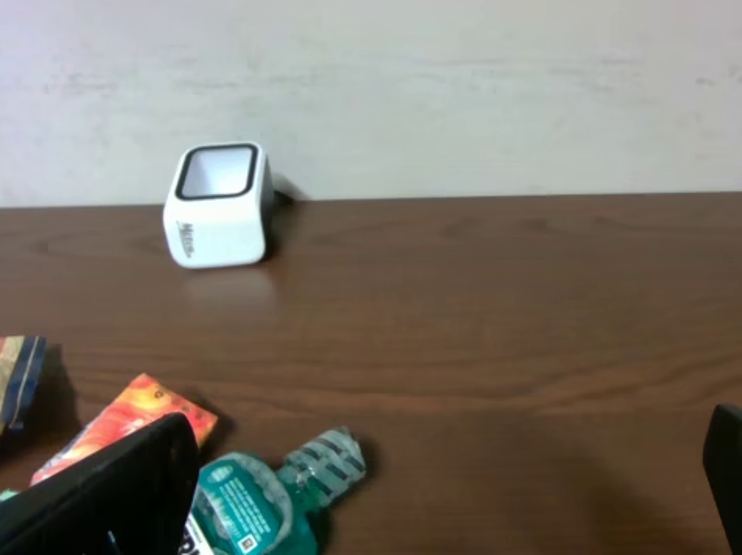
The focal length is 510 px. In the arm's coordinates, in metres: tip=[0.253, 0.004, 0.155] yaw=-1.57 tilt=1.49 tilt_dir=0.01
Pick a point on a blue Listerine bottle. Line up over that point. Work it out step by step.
Blue Listerine bottle: pixel (254, 501)
Where the gripper would land: below the picture
Error right in the picture ≈ -0.090 m
Error up in the picture ≈ 0.078 m
Picture right, in the arm's axes = (cos(yaw), sin(yaw)) = (cos(-1.57), sin(-1.57)) = (0.001, -1.000)
Picture up, in the arm's axes = (-sin(yaw), cos(yaw)) = (1.000, 0.001)
Move = error right × picture right + error up × picture up = -0.090 × (0.001, -1.000) + 0.078 × (1.000, 0.001) = (0.078, 0.090) m
Goal = tip + move = (0.253, 0.004) + (0.078, 0.090) = (0.331, 0.094) m
Length of the move = √(0.078² + 0.090²) = 0.119 m
Lined up before moving (within 0.02 m)? 0.119 ≥ 0.02, so no
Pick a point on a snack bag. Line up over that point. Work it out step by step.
Snack bag: pixel (143, 401)
Where the gripper would land: below the picture
Error right in the picture ≈ -0.169 m
Error up in the picture ≈ 0.136 m
Picture right, in the arm's axes = (cos(yaw), sin(yaw)) = (cos(-1.57), sin(-1.57)) = (0.001, -1.000)
Picture up, in the arm's axes = (-sin(yaw), cos(yaw)) = (1.000, 0.001)
Move = error right × picture right + error up × picture up = -0.169 × (0.001, -1.000) + 0.136 × (1.000, 0.001) = (0.136, 0.169) m
Goal = tip + move = (0.253, 0.004) + (0.136, 0.169) = (0.389, 0.173) m
Length of the move = √(0.136² + 0.169²) = 0.217 m
Lined up before moving (within 0.02 m)? 0.217 ≥ 0.02, so no
